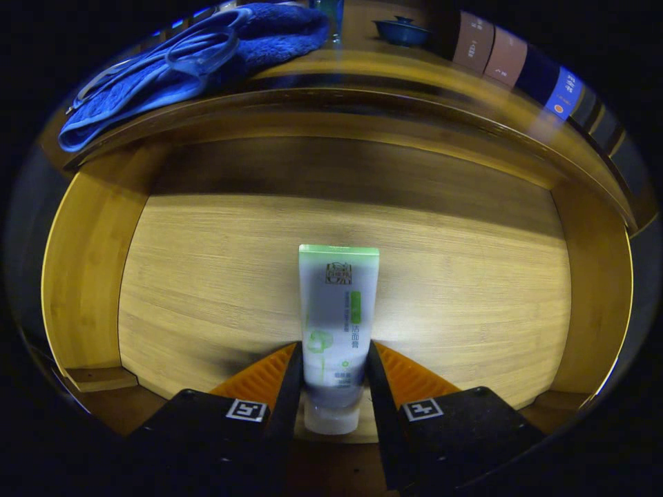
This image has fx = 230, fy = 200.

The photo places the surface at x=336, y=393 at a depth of 0.114 m.
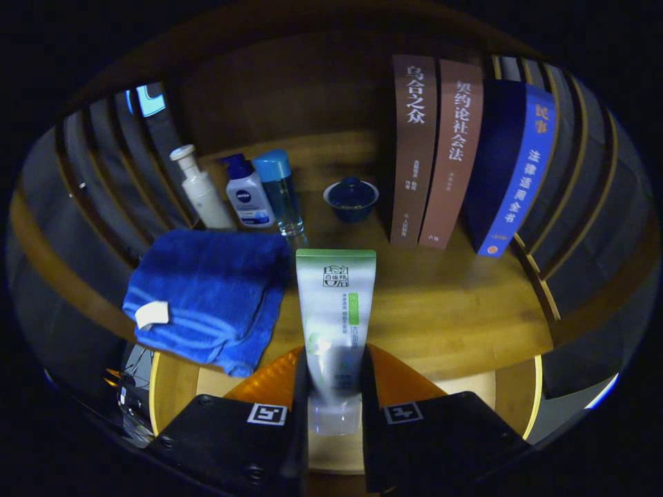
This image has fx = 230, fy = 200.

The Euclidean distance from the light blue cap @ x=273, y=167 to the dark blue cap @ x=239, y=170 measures 0.070 m.
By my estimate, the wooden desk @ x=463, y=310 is 0.207 m from the camera.
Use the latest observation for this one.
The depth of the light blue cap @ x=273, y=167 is 0.232 m.
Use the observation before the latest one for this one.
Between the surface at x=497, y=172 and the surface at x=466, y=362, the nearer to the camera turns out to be the surface at x=466, y=362.
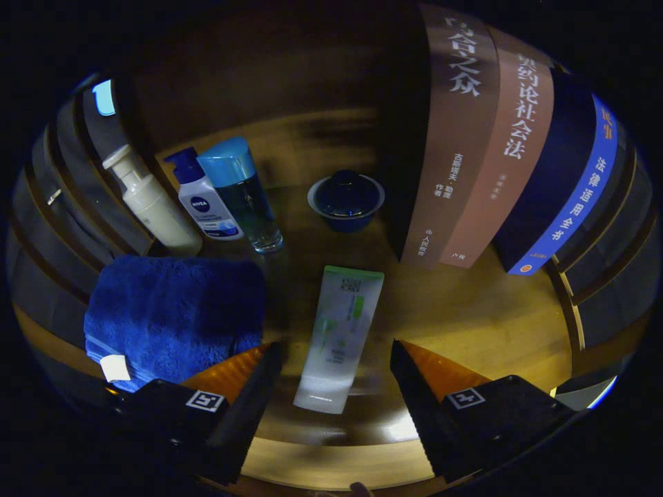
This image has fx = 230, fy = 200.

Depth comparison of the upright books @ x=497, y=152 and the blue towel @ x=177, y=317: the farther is the blue towel.
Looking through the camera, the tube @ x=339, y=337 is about 0.171 m away.
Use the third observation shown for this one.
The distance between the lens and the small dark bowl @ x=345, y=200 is 0.202 m.
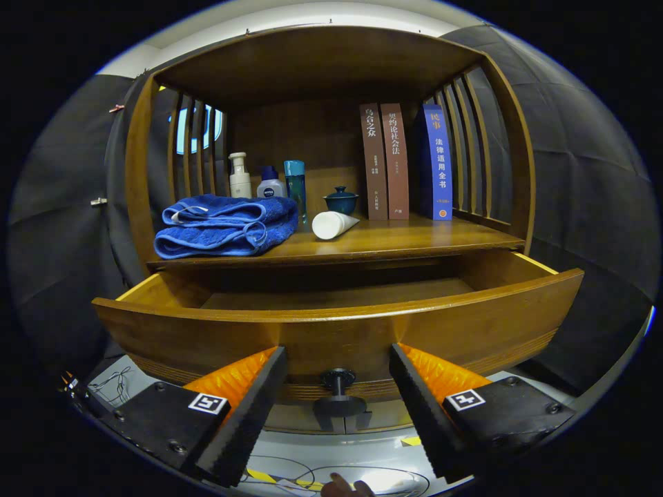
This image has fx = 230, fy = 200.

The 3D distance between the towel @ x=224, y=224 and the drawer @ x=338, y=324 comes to 0.194 m.
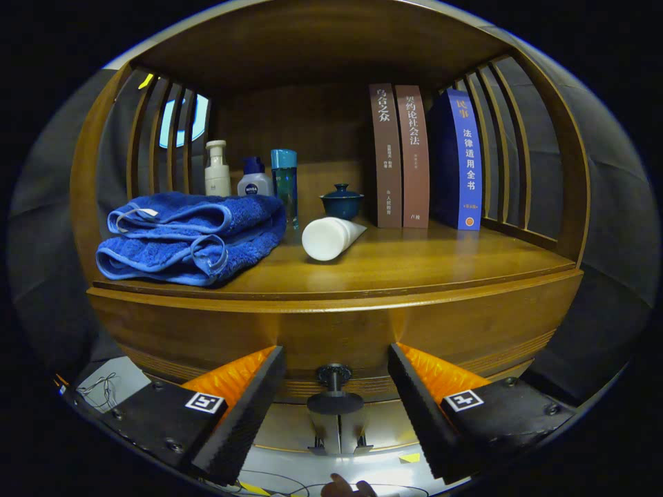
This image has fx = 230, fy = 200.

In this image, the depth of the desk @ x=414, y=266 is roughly 0.170 m.
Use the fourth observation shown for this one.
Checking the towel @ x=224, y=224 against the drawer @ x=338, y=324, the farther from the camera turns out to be the towel.
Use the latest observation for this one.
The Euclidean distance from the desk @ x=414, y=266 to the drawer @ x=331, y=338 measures 0.092 m.
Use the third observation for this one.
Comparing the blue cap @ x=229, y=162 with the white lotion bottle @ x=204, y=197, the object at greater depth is the white lotion bottle.
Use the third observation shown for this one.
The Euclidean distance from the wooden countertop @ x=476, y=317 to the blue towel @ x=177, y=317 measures 0.247 m.
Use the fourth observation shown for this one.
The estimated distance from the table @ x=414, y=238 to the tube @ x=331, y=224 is 0.107 m.
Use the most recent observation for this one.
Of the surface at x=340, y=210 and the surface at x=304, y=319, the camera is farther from the surface at x=340, y=210.
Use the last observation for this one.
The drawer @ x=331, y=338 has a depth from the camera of 0.126 m.
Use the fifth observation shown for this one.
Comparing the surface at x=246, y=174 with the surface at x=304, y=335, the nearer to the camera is the surface at x=304, y=335.
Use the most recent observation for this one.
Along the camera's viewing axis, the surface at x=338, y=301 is 0.132 m out.
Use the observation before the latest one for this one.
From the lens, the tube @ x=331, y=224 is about 0.278 m away.
